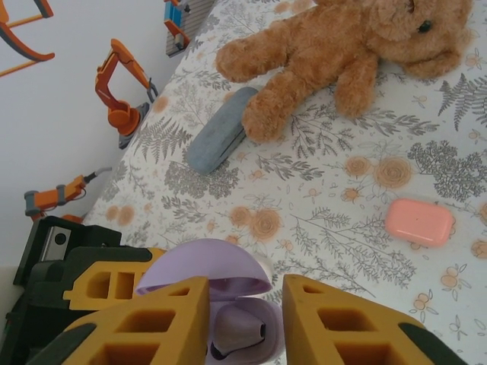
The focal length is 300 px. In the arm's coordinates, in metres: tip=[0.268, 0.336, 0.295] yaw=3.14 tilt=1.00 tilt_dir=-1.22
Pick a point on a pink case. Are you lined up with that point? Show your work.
Pink case: at (420, 222)
Spot straight below the gripper: (247, 291)
Gap right in the picture ~ 0.066 m
Gap up in the picture ~ 0.085 m
Picture right, in the arm's axes = (cos(yaw), sin(yaw)) = (cos(3.14), sin(3.14)) = (-1.000, 0.002)
Picture up, in the arm's axes = (-sin(yaw), cos(yaw)) = (-0.002, -1.000)
Move = gap right * picture right + gap up * picture up = 0.066 * (-1.000, 0.002) + 0.085 * (-0.002, -1.000) = (-0.066, -0.085) m
Goal = tip + move = (0.268, 0.336) + (-0.066, -0.085) = (0.202, 0.251) m
Distance to move = sqrt((-0.066)**2 + (-0.085)**2) = 0.108 m
Lined up (within 0.02 m)? 0.108 >= 0.02, so no
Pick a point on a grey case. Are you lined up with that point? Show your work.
Grey case: at (221, 131)
Spot straight below the gripper: (247, 291)
Gap right in the picture ~ -0.166 m
Gap up in the picture ~ 0.263 m
Picture right, in the arm's axes = (cos(yaw), sin(yaw)) = (cos(3.14), sin(3.14)) = (-1.000, 0.002)
Picture up, in the arm's axes = (-sin(yaw), cos(yaw)) = (-0.002, -1.000)
Move = gap right * picture right + gap up * picture up = -0.166 * (-1.000, 0.002) + 0.263 * (-0.002, -1.000) = (0.165, -0.263) m
Goal = tip + move = (0.268, 0.336) + (0.165, -0.263) = (0.433, 0.073) m
Distance to move = sqrt(0.165**2 + (-0.263)**2) = 0.310 m
Lined up (within 0.02 m)? 0.310 >= 0.02, so no
